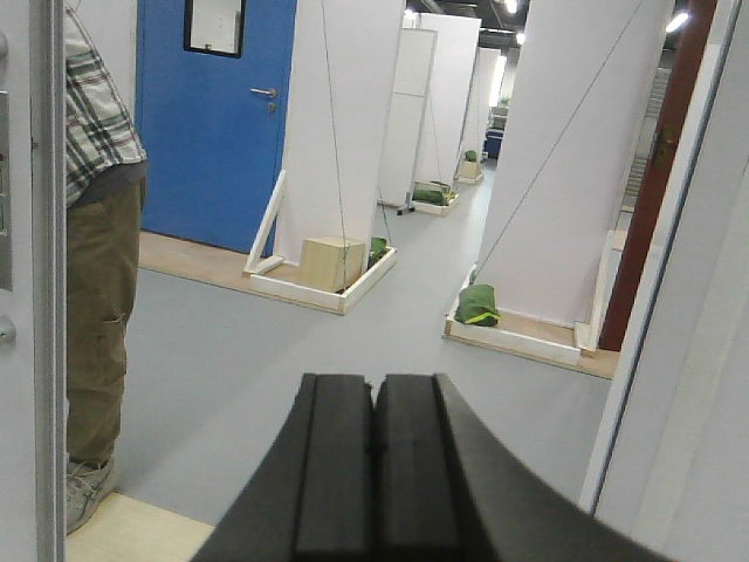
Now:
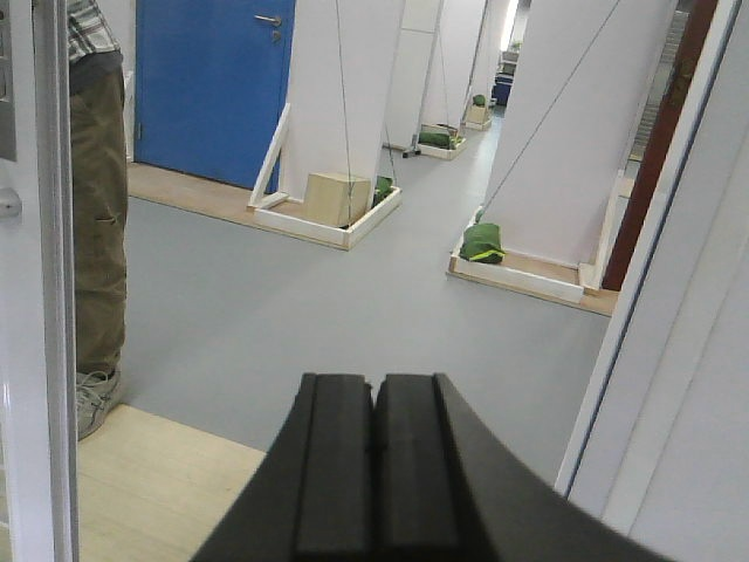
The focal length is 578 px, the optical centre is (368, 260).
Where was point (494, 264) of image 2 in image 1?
[490, 326]
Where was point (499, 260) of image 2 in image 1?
[494, 323]
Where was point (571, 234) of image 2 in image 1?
[566, 293]
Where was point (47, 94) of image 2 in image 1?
[44, 226]
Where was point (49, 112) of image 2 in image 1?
[46, 243]
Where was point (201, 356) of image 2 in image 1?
[195, 436]
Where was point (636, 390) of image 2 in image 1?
[626, 521]
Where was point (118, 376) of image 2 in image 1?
[111, 465]
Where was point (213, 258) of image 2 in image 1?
[209, 327]
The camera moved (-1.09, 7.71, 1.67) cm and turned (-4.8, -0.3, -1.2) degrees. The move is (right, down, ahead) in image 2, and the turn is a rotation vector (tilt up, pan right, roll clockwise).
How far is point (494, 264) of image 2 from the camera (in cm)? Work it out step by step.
Same point in image 1: (490, 326)
Lens distortion: small
With the camera's turn undone = (490, 326) rotated by (4.8, 0.3, 1.2) degrees = (492, 280)
Shift in y = 280 − 264 = 16 px
Pixels from centre = 280 − 260 = 20 px
Depth = (focal length × move down − pixels from centre × move ahead) / shift = (578 × 7.71 − 20 × 1.67) / 16 = (4456.38 − 33.4) / 16 = 4422.98 / 16 = 276.4 cm
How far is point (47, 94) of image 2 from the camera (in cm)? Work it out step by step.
Same point in image 1: (44, 226)
Lens distortion: small
With the camera's turn undone = (44, 226) rotated by (4.8, 0.3, 1.2) degrees = (46, 170)
Shift in y = 170 − 94 = 76 px
Pixels from centre = 170 − 260 = -90 px
Depth = (focal length × move down − pixels from centre × move ahead) / shift = (578 × 7.71 − (-90) × 1.67) / 76 = (4456.38 − (-150.3)) / 76 = 4606.68 / 76 = 60.6 cm
